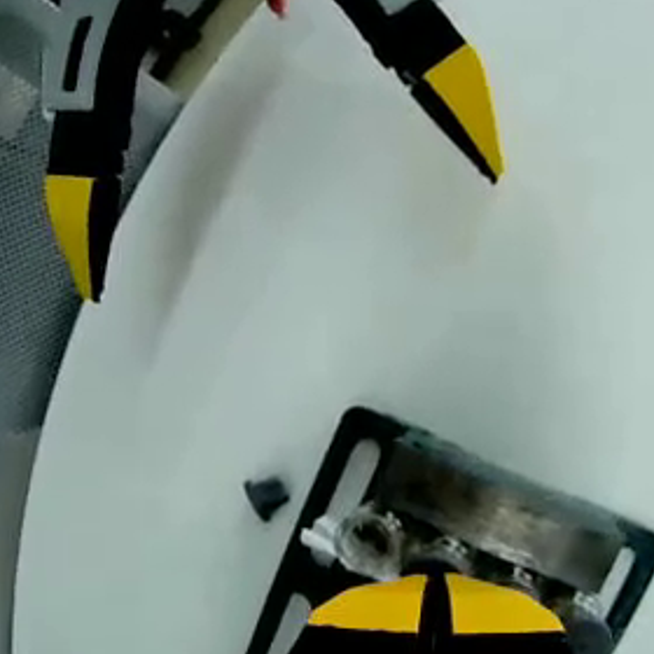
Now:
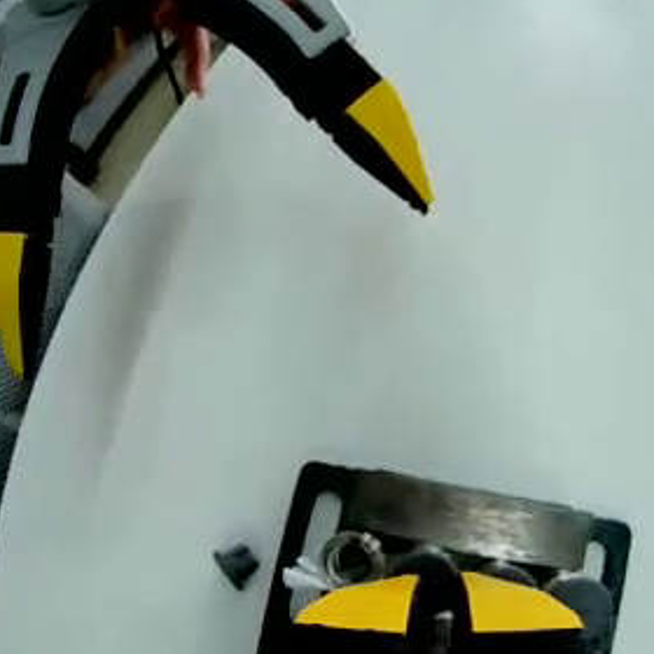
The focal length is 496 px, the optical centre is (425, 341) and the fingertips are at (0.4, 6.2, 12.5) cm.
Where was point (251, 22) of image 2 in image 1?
out of view
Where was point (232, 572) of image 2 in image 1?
[259, 504]
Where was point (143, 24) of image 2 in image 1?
out of view
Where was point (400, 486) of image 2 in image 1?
[435, 469]
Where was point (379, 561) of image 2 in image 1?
[395, 546]
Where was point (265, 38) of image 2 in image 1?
out of view
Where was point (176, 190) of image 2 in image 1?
[251, 94]
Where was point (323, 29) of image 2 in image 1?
out of view
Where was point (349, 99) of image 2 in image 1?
[428, 62]
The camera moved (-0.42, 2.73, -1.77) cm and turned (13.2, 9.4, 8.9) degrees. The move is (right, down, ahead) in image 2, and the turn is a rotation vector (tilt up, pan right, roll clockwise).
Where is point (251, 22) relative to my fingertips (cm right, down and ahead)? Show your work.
In image 1: out of view, so can't triangulate
Depth ≈ 14.1 cm
Right of the camera ≈ -6.2 cm
Down from the camera ≈ -11.3 cm
From the fingertips = (right, down, depth) − fingertips = (-6.2, -11.3, 14.1) − (0.4, 6.2, 12.5) = (-6.6, -17.5, 1.6) cm
Between the fingers? no
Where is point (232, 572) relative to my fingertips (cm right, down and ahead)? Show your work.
In image 1: (259, 504)
Lens distortion: too large to triangulate
Depth ≈ 17.0 cm
Right of the camera ≈ -7.6 cm
Down from the camera ≈ 9.1 cm
From the fingertips = (right, down, depth) − fingertips = (-7.6, 9.1, 17.0) − (0.4, 6.2, 12.5) = (-8.0, 2.9, 4.5) cm
Between the fingers? no
